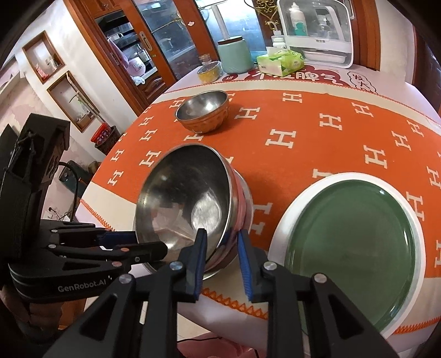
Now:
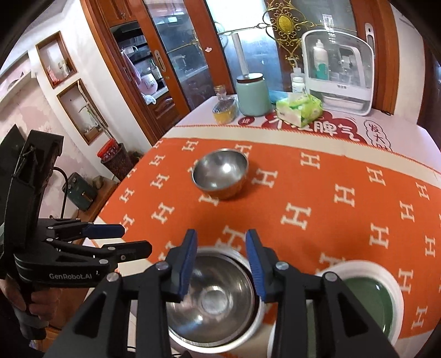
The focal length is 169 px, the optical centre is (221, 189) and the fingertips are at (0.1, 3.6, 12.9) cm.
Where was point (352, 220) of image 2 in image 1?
[341, 140]
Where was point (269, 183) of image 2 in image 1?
[252, 116]
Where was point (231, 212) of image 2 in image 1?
[215, 142]
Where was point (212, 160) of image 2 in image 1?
[195, 101]
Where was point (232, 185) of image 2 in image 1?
[212, 114]
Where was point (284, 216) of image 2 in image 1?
[269, 139]
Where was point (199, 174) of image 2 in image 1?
[183, 114]
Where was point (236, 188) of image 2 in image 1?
[217, 118]
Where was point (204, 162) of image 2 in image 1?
[187, 103]
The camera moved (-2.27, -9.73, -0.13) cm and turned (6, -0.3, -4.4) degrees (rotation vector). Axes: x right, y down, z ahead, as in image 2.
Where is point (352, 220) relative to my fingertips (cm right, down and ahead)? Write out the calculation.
In image 1: (341, 140)
Lens distortion: too large to triangulate
Depth ~ 22.7 cm
Right of the camera ~ 23.1 cm
Down from the camera ~ 5.5 cm
Offset = (right, down, depth) - fingertips = (23.1, 5.5, 22.7) - (0.1, 3.6, 12.9) = (23.0, 1.9, 9.8) cm
Would closing now pinch that exact spot? no
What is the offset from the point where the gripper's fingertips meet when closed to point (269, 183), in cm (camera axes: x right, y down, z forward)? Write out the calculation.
In image 1: (252, 116)
Lens distortion: too large to triangulate
Depth ~ 33.1 cm
Right of the camera ~ 9.7 cm
Down from the camera ~ -1.2 cm
Offset = (right, down, depth) - fingertips = (9.7, -1.2, 33.1) - (0.1, 3.6, 12.9) = (9.6, -4.8, 20.2) cm
Would closing now pinch that exact spot? no
